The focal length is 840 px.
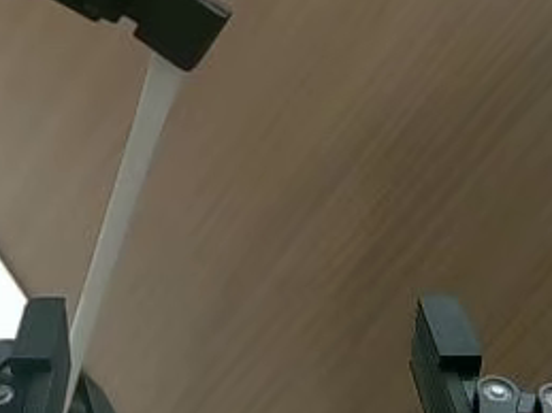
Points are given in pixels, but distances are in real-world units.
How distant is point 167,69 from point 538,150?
252 mm

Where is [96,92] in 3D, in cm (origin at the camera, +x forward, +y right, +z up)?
(57.7, -12.6, 8.0)

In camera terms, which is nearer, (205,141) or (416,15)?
(416,15)

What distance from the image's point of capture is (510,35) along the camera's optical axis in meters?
0.435

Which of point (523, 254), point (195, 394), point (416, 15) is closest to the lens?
point (523, 254)

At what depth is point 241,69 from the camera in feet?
1.693

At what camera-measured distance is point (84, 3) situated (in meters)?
0.207

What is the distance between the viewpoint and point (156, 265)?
0.532 metres

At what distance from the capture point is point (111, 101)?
56.9 centimetres

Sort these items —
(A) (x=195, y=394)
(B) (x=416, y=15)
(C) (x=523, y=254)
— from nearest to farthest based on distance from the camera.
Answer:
1. (C) (x=523, y=254)
2. (B) (x=416, y=15)
3. (A) (x=195, y=394)

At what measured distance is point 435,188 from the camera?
1.464ft

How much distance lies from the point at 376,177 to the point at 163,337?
0.168 m

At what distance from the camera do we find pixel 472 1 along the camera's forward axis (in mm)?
447

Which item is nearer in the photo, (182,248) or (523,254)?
(523,254)

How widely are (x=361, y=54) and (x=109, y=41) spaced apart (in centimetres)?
19.6

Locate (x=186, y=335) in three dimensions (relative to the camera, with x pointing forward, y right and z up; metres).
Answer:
(0.514, -0.055, -0.078)

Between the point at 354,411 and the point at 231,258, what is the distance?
11.3cm

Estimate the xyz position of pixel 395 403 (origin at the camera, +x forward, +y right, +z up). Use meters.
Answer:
(0.444, 0.059, -0.099)

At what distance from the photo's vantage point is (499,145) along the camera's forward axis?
0.432 m

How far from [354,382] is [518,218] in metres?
0.121

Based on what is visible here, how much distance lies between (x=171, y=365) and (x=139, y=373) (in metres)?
0.026

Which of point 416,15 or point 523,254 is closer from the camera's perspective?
point 523,254

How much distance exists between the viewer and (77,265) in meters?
0.565
